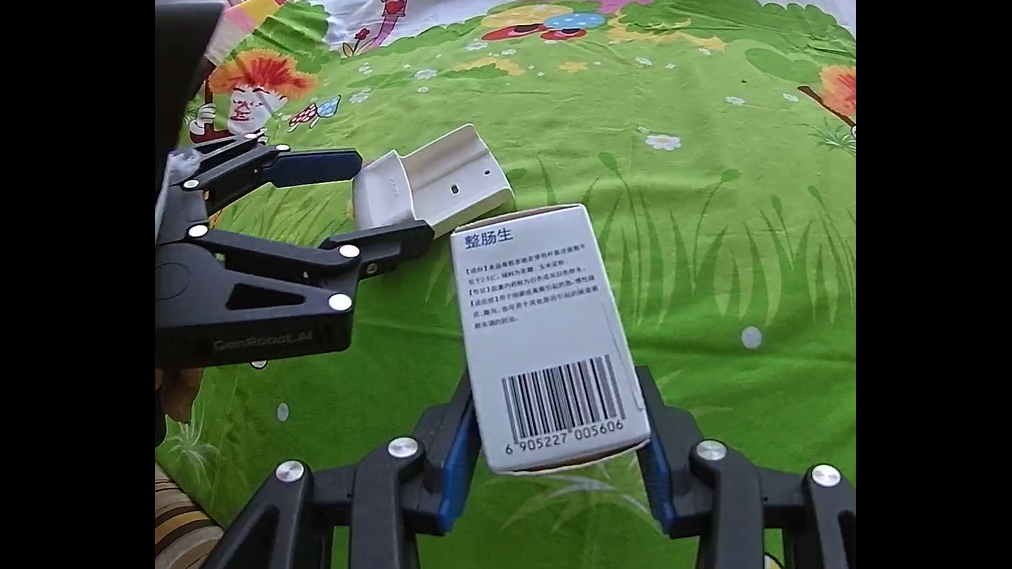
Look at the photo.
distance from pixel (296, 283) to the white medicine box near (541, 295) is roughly 0.088 meters
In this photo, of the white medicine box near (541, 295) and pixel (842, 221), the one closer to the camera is the white medicine box near (541, 295).
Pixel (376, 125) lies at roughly 0.276 meters from the camera.
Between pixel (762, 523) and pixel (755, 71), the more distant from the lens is pixel (755, 71).
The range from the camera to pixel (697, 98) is 0.222 meters.
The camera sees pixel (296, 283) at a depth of 0.128 meters.
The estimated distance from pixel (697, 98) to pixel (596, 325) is 0.212 meters.
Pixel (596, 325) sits 0.095 meters from the camera.
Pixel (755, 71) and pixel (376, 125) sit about 0.297 meters from each other.
